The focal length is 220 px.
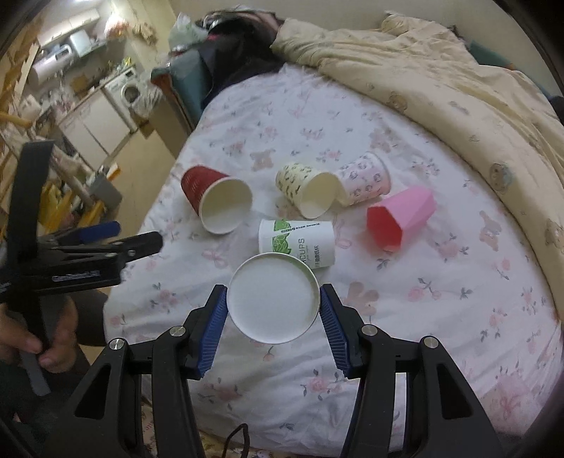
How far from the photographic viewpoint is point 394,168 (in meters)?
0.322

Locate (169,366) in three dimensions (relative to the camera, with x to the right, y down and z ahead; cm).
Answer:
(-3.4, 4.3, 5.6)

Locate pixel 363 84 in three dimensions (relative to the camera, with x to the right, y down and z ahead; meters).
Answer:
(0.237, -0.393, 0.430)

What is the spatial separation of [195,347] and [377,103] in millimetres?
593

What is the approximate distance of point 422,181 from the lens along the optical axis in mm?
288

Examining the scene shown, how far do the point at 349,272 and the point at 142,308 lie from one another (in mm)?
291

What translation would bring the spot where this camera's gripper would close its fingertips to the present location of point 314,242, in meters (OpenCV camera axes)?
(0.043, -0.028, 0.099)

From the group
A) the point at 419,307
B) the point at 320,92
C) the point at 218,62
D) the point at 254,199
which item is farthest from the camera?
the point at 218,62

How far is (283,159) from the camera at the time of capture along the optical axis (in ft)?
1.268

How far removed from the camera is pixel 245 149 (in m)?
0.421

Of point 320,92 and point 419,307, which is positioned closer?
point 419,307

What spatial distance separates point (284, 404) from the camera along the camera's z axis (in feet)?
0.580

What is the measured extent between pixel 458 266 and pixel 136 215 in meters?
1.483

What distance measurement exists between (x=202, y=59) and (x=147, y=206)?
0.966 meters

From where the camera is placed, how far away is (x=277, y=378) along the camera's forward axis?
0.195 m

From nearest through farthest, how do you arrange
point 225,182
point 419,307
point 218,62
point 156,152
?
point 419,307
point 225,182
point 218,62
point 156,152

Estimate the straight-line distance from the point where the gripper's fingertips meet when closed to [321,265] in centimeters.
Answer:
12.2

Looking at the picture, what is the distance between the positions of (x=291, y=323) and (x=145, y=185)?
1579 millimetres

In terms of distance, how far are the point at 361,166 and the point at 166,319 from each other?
336 millimetres

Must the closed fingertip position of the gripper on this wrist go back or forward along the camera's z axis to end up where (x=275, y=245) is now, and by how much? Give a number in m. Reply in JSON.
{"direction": "forward", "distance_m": 0.102}

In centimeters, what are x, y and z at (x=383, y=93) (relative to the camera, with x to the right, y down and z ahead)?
(26.4, -33.8, 38.9)

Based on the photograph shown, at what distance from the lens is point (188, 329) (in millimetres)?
77

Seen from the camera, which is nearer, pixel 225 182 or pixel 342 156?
pixel 225 182

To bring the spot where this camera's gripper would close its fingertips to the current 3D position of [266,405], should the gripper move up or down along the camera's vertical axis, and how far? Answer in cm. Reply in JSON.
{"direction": "down", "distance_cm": 14.6}

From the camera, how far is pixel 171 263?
1.000 ft

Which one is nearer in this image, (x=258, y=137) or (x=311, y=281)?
(x=311, y=281)

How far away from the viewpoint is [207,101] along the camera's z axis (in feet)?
1.873
